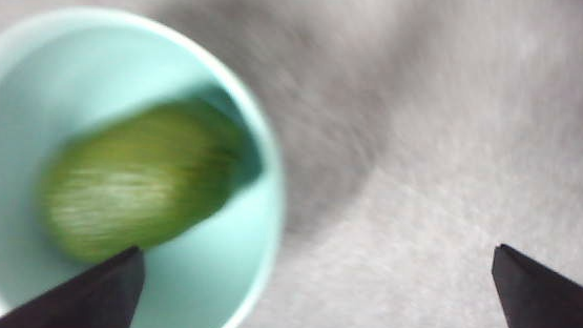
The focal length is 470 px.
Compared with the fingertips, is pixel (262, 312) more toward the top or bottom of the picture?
bottom
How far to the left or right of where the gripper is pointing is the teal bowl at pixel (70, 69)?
9.4 cm to the left
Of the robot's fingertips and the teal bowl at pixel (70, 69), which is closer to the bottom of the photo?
the robot's fingertips
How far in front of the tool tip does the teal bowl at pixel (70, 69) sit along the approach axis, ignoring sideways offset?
7.4 cm
